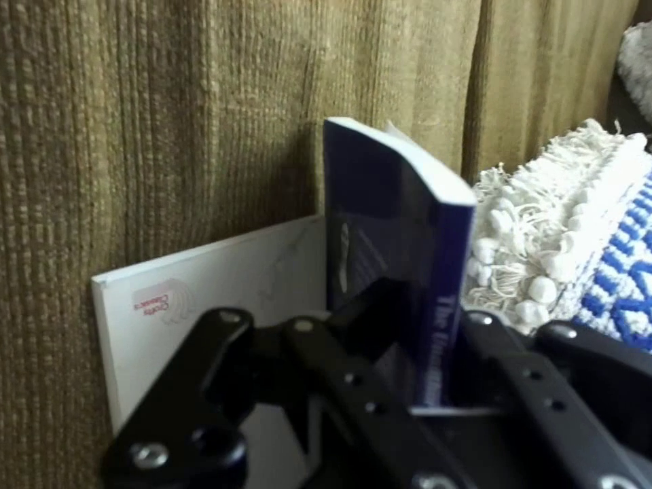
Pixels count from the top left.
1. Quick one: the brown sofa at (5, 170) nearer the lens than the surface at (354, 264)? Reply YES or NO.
YES.
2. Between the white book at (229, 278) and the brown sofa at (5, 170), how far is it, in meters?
Just about 0.10 m.
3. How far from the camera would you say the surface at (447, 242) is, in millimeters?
I'd estimate 119 mm.
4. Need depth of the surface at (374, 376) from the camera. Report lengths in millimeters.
About 98 mm.
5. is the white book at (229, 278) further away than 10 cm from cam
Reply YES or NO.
YES.
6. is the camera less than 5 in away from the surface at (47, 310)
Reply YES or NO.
NO.
